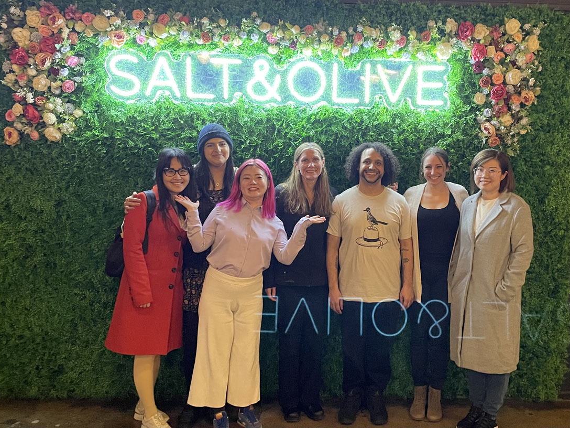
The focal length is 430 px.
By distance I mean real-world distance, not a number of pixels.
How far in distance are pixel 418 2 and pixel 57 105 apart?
2.61 metres

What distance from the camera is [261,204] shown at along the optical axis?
8.46ft

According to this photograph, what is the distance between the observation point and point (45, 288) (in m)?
2.97

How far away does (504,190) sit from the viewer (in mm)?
2693

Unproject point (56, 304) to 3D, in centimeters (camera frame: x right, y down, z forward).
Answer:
(-160, 63, 298)

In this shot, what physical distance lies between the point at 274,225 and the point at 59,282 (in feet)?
5.31

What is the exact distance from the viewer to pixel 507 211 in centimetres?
260

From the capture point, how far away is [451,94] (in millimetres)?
3052

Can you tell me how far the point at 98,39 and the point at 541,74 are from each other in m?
3.10

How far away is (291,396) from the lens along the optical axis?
269 cm

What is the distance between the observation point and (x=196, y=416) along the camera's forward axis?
2727 mm

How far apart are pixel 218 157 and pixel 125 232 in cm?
71

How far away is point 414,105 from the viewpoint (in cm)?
305

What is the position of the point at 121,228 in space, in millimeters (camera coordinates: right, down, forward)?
(-998, 91, 2595)

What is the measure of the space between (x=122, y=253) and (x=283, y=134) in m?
1.32

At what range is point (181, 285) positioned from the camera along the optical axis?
8.68ft

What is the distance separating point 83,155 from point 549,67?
130 inches

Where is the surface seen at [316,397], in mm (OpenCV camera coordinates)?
(205, 1190, 2760)
